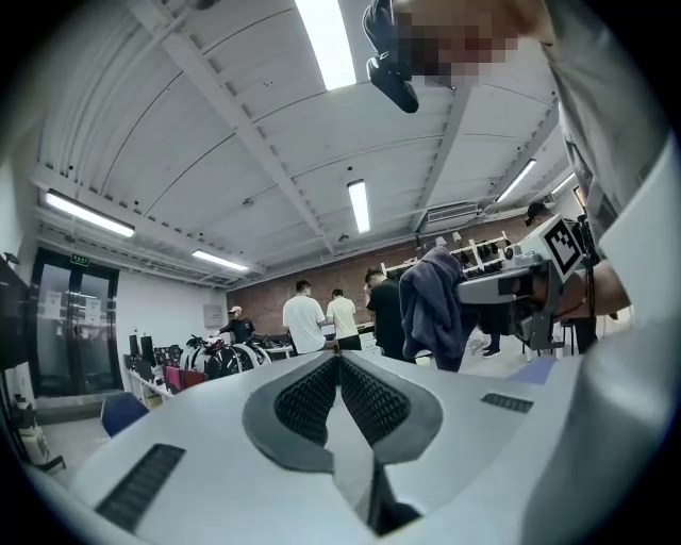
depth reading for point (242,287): 4.27 m
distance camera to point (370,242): 3.88 m
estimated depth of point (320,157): 1.60 m
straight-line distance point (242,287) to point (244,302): 0.44 m
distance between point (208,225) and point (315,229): 1.86 m
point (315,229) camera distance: 2.79 m
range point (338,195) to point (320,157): 0.76 m
